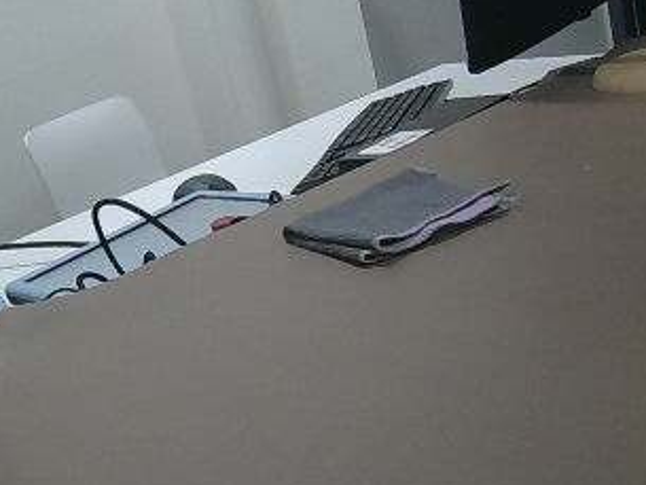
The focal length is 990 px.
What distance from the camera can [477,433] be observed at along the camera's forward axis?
41.7 cm

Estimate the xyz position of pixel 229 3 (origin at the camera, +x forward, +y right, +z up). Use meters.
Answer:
(2.739, -0.258, 0.656)

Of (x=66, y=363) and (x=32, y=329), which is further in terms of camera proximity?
(x=32, y=329)

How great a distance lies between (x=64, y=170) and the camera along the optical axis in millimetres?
2231

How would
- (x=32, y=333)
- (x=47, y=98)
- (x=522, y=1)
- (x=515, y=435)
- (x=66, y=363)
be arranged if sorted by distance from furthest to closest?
(x=47, y=98) > (x=522, y=1) > (x=32, y=333) > (x=66, y=363) > (x=515, y=435)

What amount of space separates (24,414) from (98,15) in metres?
2.343

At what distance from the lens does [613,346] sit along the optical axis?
0.463 metres

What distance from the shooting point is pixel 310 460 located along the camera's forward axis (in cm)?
42.4

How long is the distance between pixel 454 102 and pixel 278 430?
81.5cm

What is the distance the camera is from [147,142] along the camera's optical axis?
7.902ft

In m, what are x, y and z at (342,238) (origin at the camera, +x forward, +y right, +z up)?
(0.674, 0.013, 0.003)

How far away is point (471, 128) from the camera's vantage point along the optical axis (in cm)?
91.8

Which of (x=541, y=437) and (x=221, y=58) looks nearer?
(x=541, y=437)

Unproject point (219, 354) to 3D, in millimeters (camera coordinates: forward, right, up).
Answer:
(558, -59, -64)

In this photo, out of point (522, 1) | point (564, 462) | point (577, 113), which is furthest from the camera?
point (522, 1)

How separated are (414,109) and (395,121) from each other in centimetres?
5.6

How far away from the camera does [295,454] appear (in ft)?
1.420

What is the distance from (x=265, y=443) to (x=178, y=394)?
88mm

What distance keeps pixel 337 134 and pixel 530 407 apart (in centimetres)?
112.3

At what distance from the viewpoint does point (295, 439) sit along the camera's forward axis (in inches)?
17.53

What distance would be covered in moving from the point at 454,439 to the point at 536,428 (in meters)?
0.034

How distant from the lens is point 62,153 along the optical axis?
2227 millimetres

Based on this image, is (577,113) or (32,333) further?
(577,113)
